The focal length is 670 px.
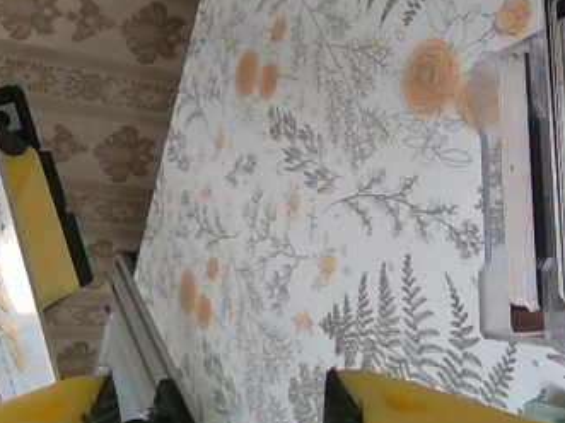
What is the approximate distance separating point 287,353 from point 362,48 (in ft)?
0.66

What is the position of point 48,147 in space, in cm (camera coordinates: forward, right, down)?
(70.1, -25.4, -6.9)

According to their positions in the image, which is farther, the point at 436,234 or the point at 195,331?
the point at 195,331

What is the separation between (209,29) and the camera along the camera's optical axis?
61.4cm

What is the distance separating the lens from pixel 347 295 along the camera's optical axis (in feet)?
1.30

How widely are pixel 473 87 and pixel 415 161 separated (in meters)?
0.05

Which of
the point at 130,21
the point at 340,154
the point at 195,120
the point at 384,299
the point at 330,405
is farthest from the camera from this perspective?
the point at 130,21

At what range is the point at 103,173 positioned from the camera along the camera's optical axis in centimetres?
73.9

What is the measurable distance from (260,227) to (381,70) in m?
0.16

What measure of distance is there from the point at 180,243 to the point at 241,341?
15.4cm

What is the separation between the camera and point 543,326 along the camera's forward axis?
0.22m

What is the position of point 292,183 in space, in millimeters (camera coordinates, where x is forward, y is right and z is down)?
(461, 6, -20)

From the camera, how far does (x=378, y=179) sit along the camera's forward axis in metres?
0.38

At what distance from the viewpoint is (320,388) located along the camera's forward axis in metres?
0.42

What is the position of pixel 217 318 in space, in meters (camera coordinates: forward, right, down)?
(0.543, -0.053, 0.085)

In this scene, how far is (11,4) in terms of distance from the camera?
623 millimetres

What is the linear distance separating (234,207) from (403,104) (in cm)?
20.5

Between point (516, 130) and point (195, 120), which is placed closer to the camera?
point (516, 130)

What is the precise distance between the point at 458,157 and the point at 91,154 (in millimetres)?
495

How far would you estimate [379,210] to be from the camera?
0.38m

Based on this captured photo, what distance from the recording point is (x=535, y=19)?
295 millimetres

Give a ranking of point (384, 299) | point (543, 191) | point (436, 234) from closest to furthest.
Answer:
1. point (543, 191)
2. point (436, 234)
3. point (384, 299)

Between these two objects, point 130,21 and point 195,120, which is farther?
point 130,21
